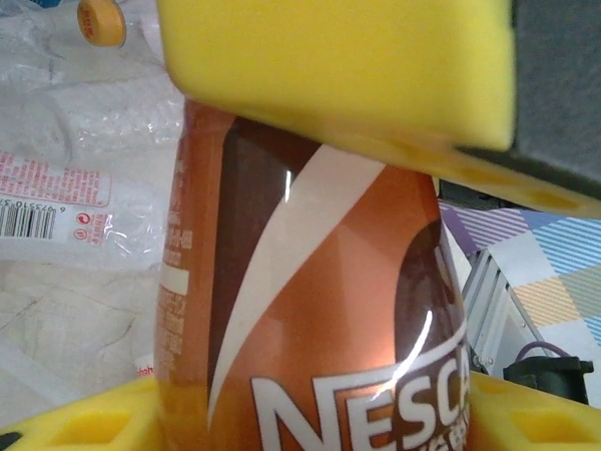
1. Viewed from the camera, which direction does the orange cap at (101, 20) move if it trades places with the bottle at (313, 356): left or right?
right
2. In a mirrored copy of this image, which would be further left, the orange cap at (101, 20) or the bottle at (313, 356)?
the bottle
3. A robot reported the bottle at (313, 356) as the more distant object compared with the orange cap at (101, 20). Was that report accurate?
no
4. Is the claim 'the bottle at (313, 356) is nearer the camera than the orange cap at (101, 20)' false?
no
